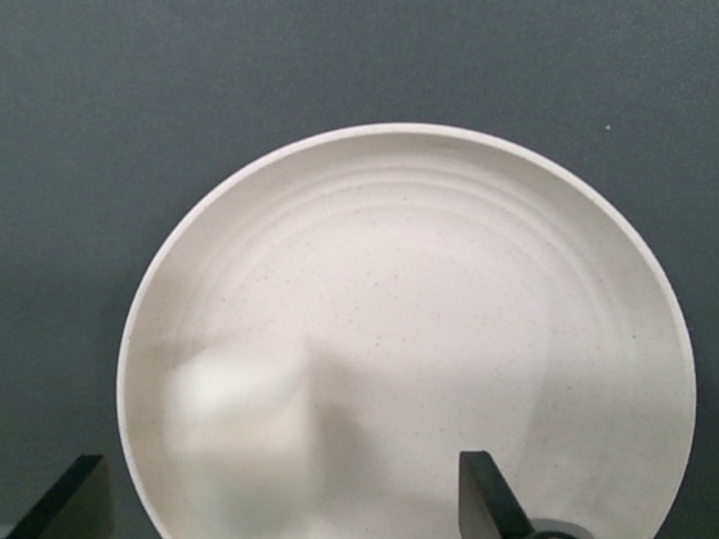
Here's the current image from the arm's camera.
Q: Where in the image can you see the plate?
A: (474, 307)
Q: Estimate how far from the lens the spot at pixel (260, 492) is. A rough figure will do.
A: 23 centimetres
Q: Estimate the camera's range to the spot at pixel (702, 107). A rough figure will do.
A: 21 centimetres
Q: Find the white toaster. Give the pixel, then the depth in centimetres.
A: No white toaster in view
